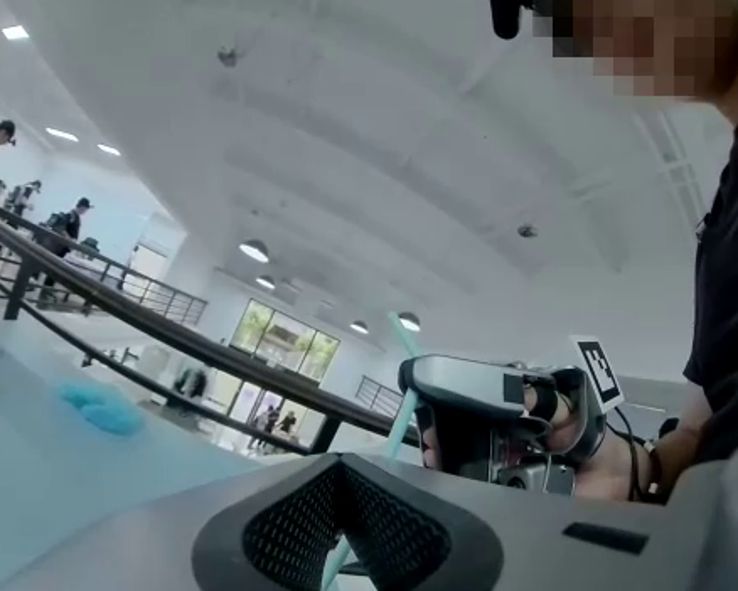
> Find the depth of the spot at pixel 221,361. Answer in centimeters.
That's 72.9 cm.
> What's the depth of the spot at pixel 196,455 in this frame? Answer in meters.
Roughly 0.499 m from the viewpoint.
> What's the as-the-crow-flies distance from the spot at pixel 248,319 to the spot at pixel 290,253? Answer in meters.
It's about 2.056 m.
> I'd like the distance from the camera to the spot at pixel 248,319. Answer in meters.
Its depth is about 6.109 m.
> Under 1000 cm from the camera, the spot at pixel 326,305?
yes
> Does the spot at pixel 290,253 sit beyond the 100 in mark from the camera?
yes
